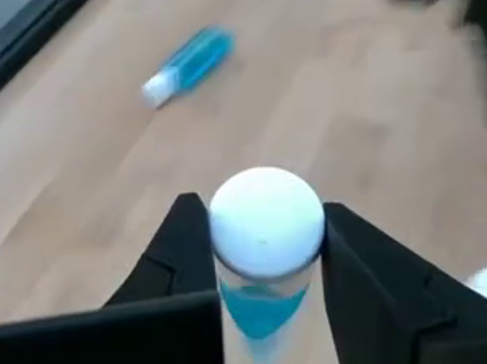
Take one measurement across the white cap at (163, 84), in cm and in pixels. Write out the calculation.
Actual size ≈ 3.5 cm
Edge pixels: (147, 101), (175, 73)
Size in pixels = √((175 - 147)² + (101 - 73)²) = 40 px
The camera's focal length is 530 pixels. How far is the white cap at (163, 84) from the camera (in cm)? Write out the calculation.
Depth = focal length × actual size / size in pixels = 530 × 3.5 / 40 = 46.4 cm
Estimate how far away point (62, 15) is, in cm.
55.0
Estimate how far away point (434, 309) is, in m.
0.06
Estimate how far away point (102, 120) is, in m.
0.46
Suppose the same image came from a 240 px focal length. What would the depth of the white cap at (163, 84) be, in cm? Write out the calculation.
Depth = focal length × actual size / size in pixels = 240 × 3.5 / 40 = 21.0 cm
